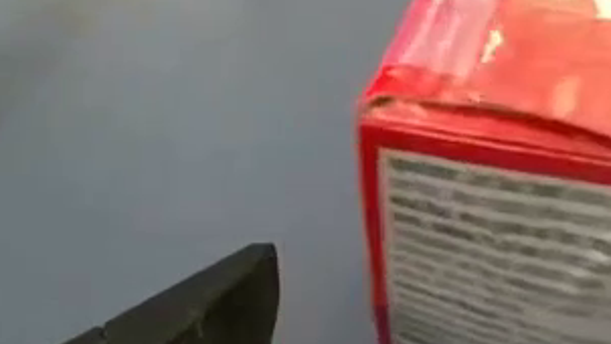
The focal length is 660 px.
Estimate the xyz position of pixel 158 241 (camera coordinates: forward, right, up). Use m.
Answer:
(0.209, -0.043, -0.021)

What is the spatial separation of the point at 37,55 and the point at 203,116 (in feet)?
0.26

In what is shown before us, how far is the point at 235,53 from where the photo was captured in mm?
268

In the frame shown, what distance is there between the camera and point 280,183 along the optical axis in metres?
0.22

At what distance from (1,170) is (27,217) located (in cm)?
2.4

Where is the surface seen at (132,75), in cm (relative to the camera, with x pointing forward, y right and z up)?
(26.3, -6.4, 3.7)

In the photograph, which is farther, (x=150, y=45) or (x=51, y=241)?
(x=150, y=45)

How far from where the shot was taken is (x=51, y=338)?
191 mm

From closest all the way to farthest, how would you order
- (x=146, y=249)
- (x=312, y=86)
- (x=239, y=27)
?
1. (x=146, y=249)
2. (x=312, y=86)
3. (x=239, y=27)

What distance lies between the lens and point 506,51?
69 mm

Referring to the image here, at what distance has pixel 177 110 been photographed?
0.815 ft

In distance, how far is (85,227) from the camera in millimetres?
215

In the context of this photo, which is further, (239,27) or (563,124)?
(239,27)

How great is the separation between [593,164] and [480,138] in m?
0.01

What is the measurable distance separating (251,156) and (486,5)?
161 millimetres

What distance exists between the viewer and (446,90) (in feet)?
0.22

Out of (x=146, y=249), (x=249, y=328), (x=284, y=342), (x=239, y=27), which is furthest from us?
(x=239, y=27)

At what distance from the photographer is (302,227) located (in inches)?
8.21

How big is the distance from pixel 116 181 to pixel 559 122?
0.19 m

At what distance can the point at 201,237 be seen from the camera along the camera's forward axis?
20.9 cm

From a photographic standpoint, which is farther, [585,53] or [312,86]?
[312,86]

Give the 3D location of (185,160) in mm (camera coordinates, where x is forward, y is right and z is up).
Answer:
(232, -39, 4)
